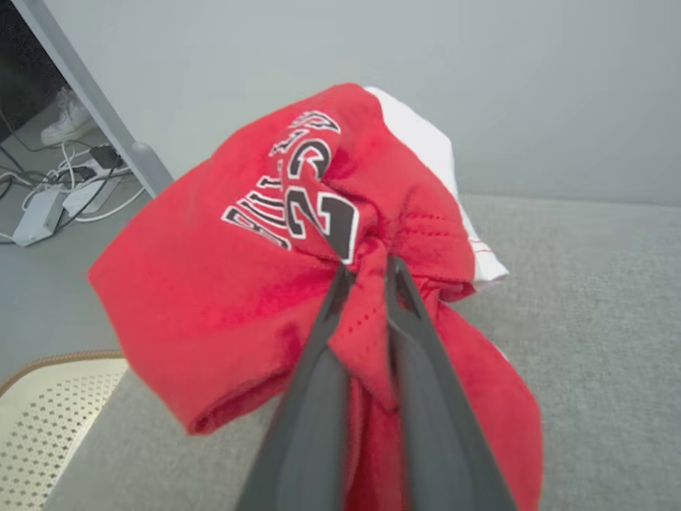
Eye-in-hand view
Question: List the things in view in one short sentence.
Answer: In view are a red and white garment, gripper jaws, a grey fabric surface, a pale panel, a cream perforated basket, cables with white power strips, and a white shoe.

Question: distance camera the white power strip at (33, 221)
Answer: Approx. 39.9 inches

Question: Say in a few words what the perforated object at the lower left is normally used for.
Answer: Holding or storing items.

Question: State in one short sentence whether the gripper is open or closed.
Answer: The gripper is nearly closed, with its jaws pinching the fabric between them.

